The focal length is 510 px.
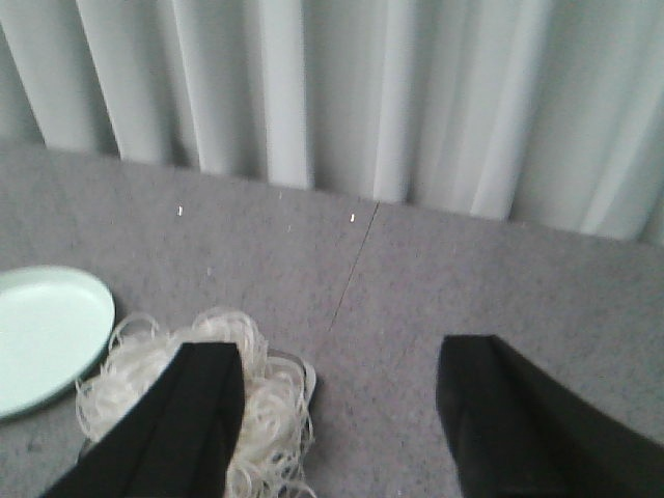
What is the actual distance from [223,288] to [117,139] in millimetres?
363

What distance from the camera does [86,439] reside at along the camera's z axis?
405 mm

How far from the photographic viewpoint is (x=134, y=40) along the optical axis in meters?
0.679

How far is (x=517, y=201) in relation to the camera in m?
0.686

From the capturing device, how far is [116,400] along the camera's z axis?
39.5 cm

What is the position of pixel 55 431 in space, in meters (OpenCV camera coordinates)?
(-0.220, 0.156, 0.416)

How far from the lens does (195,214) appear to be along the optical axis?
0.641 meters

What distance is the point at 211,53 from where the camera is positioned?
2.123ft

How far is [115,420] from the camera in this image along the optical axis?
1.250 ft

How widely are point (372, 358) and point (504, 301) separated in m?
0.164

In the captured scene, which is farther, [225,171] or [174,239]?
[225,171]

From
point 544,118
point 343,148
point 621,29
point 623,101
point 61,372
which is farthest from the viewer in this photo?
point 343,148

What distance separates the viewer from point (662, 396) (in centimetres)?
46.2

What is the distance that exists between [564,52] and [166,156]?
535 mm

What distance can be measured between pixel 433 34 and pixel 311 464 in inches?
18.02

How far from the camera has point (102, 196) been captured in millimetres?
661

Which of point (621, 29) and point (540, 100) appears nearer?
point (621, 29)

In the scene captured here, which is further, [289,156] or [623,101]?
[289,156]

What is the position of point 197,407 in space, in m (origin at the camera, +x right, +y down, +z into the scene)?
(-0.022, 0.028, 0.085)

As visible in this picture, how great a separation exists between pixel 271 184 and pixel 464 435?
0.623 metres

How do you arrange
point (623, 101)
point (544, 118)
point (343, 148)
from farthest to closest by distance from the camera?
point (343, 148)
point (544, 118)
point (623, 101)

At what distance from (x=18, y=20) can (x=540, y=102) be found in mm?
679

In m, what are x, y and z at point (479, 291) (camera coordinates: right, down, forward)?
(0.163, 0.058, 0.555)
